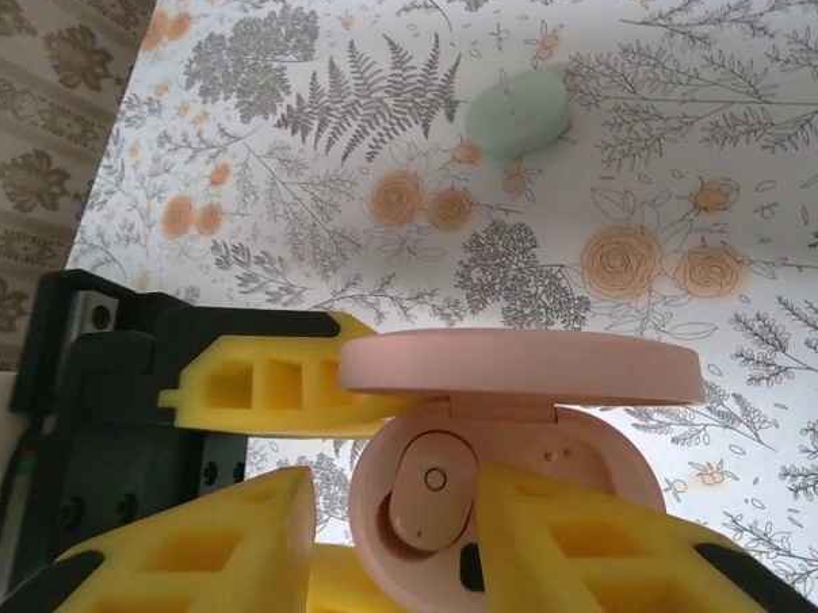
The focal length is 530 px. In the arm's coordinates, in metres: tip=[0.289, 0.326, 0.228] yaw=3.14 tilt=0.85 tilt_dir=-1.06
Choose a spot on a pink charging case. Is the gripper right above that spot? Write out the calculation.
Pink charging case: pixel (588, 458)
Going straight down, the gripper lands at: (416, 484)
Offset right in the picture ~ 0.029 m
Offset up in the picture ~ 0.004 m
Picture right, in the arm's axes = (cos(yaw), sin(yaw)) = (cos(3.14), sin(3.14)) = (-1.000, 0.002)
Picture up, in the arm's axes = (-sin(yaw), cos(yaw)) = (-0.002, -1.000)
Move = offset right * picture right + offset up * picture up = 0.029 * (-1.000, 0.002) + 0.004 * (-0.002, -1.000) = (-0.029, -0.004) m
Goal = tip + move = (0.289, 0.326) + (-0.029, -0.004) = (0.260, 0.322) m
Distance to move = sqrt((-0.029)**2 + (-0.004)**2) = 0.029 m
Lined up (within 0.02 m)? 0.029 >= 0.02, so no
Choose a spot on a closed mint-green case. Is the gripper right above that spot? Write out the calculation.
Closed mint-green case: pixel (519, 112)
Going straight down, the gripper lands at: (416, 484)
Offset right in the picture ~ -0.012 m (measured parallel to the ground, though from here the point appears right of the landing spot)
Offset up in the picture ~ 0.182 m
Picture right, in the arm's axes = (cos(yaw), sin(yaw)) = (cos(3.14), sin(3.14)) = (-1.000, 0.002)
Picture up, in the arm's axes = (-sin(yaw), cos(yaw)) = (-0.002, -1.000)
Move = offset right * picture right + offset up * picture up = -0.012 * (-1.000, 0.002) + 0.182 * (-0.002, -1.000) = (0.012, -0.182) m
Goal = tip + move = (0.289, 0.326) + (0.012, -0.182) = (0.301, 0.144) m
Distance to move = sqrt(0.012**2 + (-0.182)**2) = 0.182 m
Lined up (within 0.02 m)? 0.182 >= 0.02, so no
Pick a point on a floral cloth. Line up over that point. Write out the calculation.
Floral cloth: pixel (358, 126)
Going straight down, the gripper lands at: (416, 484)
Offset right in the picture ~ -0.134 m
Offset up in the picture ~ 0.227 m
Picture right, in the arm's axes = (cos(yaw), sin(yaw)) = (cos(3.14), sin(3.14)) = (-1.000, 0.002)
Picture up, in the arm's axes = (-sin(yaw), cos(yaw)) = (-0.002, -1.000)
Move = offset right * picture right + offset up * picture up = -0.134 * (-1.000, 0.002) + 0.227 * (-0.002, -1.000) = (0.134, -0.227) m
Goal = tip + move = (0.289, 0.326) + (0.134, -0.227) = (0.423, 0.099) m
Distance to move = sqrt(0.134**2 + (-0.227)**2) = 0.264 m
Lined up already (within 0.02 m)? 0.264 >= 0.02, so no
